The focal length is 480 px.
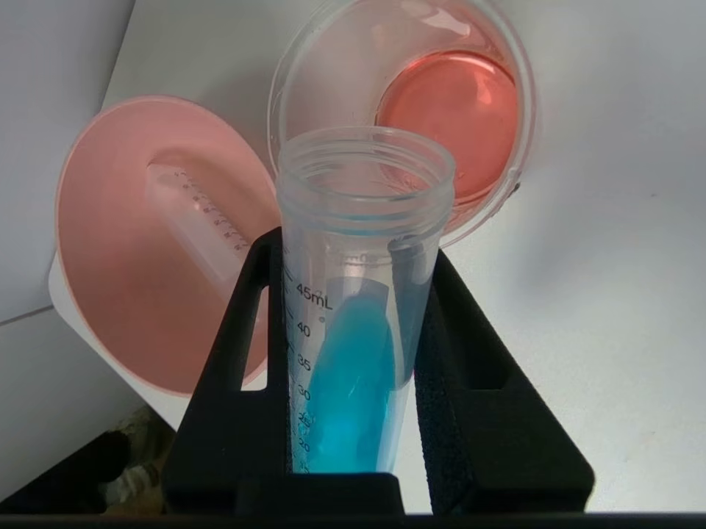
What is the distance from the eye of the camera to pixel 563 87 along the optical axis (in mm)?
219

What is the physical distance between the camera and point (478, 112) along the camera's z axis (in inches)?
9.02

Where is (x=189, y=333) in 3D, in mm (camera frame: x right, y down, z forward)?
(-98, 41, 274)

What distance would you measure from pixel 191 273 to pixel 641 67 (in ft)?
0.828

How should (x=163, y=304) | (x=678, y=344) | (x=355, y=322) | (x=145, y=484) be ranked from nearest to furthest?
(x=355, y=322), (x=678, y=344), (x=163, y=304), (x=145, y=484)

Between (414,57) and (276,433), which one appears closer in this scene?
(276,433)

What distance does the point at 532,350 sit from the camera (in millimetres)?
252

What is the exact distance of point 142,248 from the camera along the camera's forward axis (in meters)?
0.276

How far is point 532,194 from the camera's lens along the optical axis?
0.770 ft

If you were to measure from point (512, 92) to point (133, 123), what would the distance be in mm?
180

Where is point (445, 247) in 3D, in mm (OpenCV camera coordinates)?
(48, -9, 257)

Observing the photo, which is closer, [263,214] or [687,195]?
[687,195]

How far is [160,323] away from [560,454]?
0.814 ft

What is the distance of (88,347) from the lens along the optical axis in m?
0.499

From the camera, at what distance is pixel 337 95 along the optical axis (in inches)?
9.97

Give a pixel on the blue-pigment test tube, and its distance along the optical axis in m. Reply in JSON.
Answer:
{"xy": [354, 324], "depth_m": 0.095}

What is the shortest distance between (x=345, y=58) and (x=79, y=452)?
120.9 cm

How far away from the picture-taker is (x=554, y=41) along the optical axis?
0.705 ft
